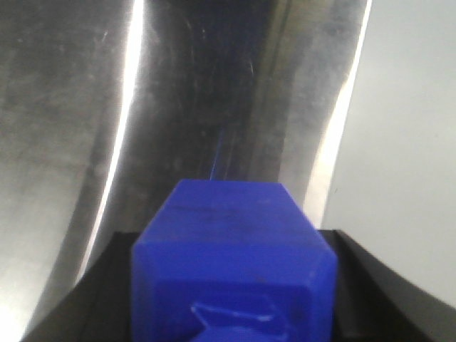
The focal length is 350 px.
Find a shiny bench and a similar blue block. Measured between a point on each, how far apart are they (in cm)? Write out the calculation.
Shiny bench: at (200, 85), depth: about 21.7 cm
Similar blue block: at (231, 236), depth: about 7.8 cm
Offset in the image plane: about 6.5 cm
Depth offset = 21.7 - 7.8 = 13.9 cm
Total distance = sqrt(offset in the image plane^2 + depth offset^2) = sqrt(6.5^2 + 13.9^2) = 15.3 cm
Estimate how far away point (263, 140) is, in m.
0.216
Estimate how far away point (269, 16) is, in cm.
22.0
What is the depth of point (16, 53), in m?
0.215
